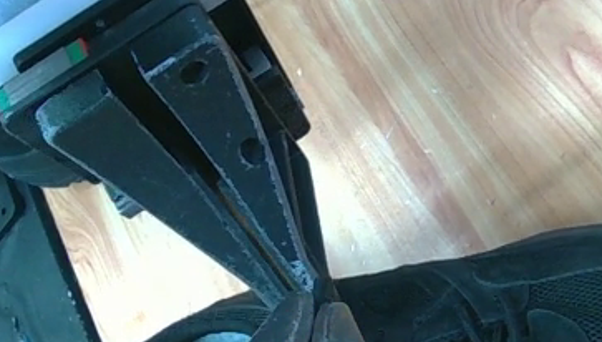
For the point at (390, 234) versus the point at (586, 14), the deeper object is the point at (390, 234).
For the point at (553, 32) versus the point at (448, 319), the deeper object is the point at (553, 32).
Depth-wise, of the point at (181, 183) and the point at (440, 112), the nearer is the point at (181, 183).
